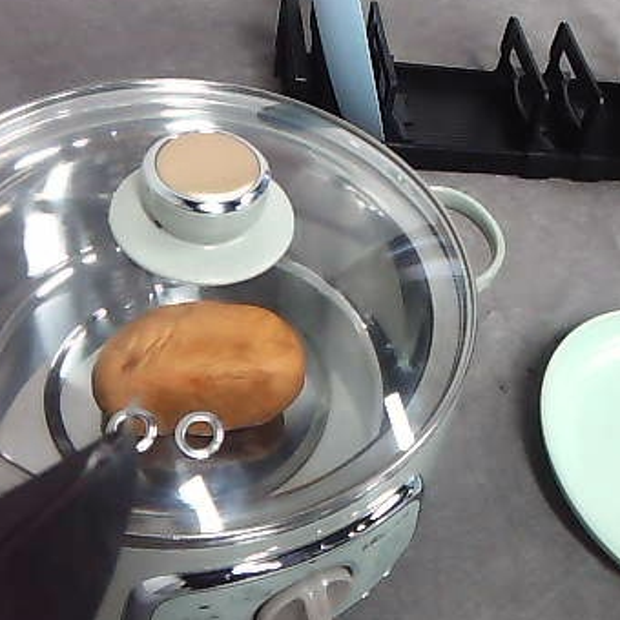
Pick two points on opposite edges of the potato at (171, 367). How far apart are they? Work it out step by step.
True size ~ 9.3 cm
Opposite edges: (94, 372), (305, 360)
Size in pixels = sqrt((305 - 94)**2 + (372 - 360)**2) = 211 px
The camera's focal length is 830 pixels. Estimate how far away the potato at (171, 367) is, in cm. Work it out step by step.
Depth = focal length * true size / size in pixels = 830 * 9.3 / 211 = 36.6 cm
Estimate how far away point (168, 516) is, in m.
0.28
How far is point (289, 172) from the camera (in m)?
0.44
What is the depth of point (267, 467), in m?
0.41
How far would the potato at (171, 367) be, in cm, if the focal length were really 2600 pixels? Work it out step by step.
Depth = focal length * true size / size in pixels = 2600 * 9.3 / 211 = 114.6 cm
